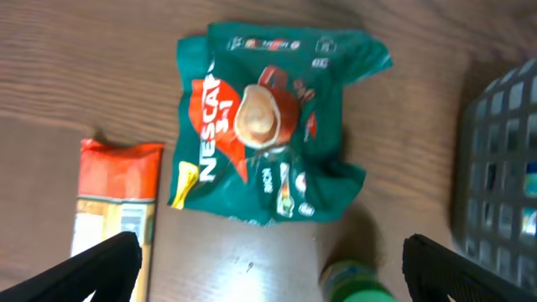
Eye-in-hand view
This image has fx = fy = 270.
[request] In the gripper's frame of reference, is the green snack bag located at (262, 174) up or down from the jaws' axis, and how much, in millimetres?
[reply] down: 55
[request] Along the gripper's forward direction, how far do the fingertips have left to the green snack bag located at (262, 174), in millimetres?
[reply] 140
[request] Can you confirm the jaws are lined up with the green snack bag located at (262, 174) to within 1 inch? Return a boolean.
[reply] false
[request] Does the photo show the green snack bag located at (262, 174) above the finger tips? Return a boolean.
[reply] true
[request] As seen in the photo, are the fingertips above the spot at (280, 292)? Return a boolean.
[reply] true
